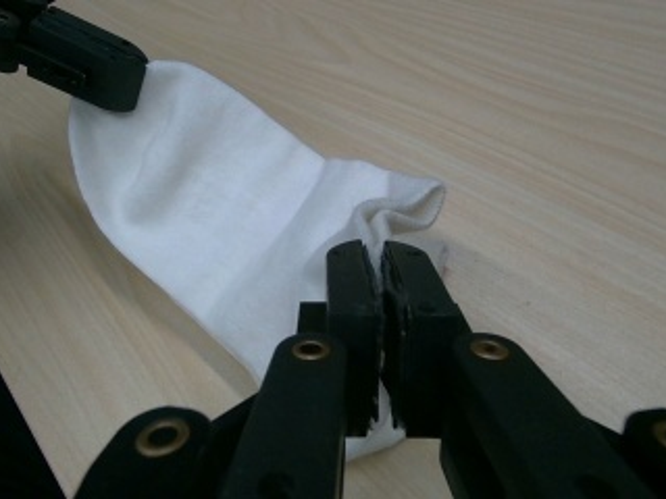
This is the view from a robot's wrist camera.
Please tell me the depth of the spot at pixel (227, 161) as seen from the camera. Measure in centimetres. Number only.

18.5

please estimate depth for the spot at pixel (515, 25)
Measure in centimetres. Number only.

26.0

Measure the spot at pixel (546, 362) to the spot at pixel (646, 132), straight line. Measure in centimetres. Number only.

12.4

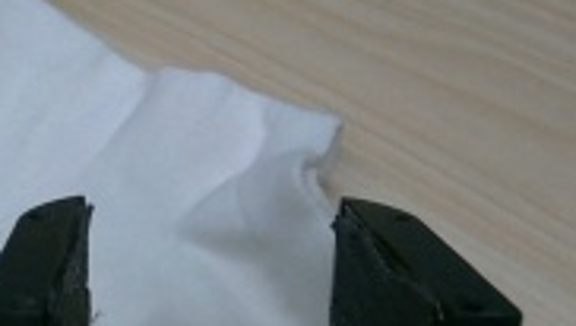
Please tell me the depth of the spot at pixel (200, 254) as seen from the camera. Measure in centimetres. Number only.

16.0

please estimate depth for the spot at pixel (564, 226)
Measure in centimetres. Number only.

18.2

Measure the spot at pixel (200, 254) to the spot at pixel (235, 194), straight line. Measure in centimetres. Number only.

1.7

